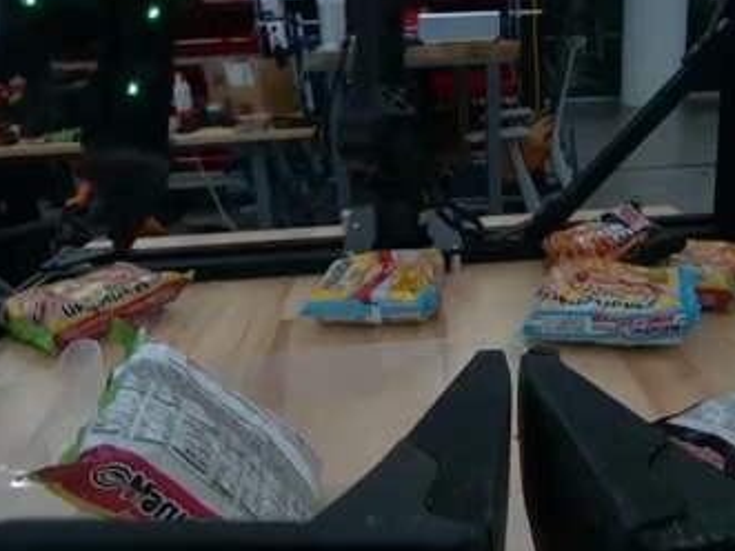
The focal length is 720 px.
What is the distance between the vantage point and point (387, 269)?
0.687 metres

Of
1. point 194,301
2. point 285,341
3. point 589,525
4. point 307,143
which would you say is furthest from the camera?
point 307,143

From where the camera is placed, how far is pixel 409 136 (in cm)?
73.0

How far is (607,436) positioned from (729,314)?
612 mm

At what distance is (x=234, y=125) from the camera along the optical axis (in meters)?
3.391

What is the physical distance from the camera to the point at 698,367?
0.519 meters

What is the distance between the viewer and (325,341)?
63.0 cm

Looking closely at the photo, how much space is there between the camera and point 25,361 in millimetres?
641

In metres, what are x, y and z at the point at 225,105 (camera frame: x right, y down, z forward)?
(-0.650, -0.793, 3.450)

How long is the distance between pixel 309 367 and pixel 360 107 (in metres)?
0.281

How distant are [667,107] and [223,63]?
293.9 centimetres

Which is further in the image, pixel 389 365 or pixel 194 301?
pixel 194 301

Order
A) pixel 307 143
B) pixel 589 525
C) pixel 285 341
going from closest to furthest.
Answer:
pixel 589 525, pixel 285 341, pixel 307 143

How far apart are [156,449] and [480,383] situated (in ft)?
0.711

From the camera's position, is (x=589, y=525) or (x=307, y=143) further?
(x=307, y=143)

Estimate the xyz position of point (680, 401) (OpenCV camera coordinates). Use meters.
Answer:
(0.217, 0.087, 0.477)

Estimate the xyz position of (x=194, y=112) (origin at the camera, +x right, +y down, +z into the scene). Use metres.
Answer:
(-0.787, -0.755, 3.435)

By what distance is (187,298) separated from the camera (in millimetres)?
761

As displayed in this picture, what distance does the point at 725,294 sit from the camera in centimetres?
61.0

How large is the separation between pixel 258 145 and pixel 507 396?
3.316 metres

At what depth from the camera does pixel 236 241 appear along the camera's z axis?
902 mm

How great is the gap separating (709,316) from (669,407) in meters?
0.174

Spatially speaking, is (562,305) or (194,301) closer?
(562,305)
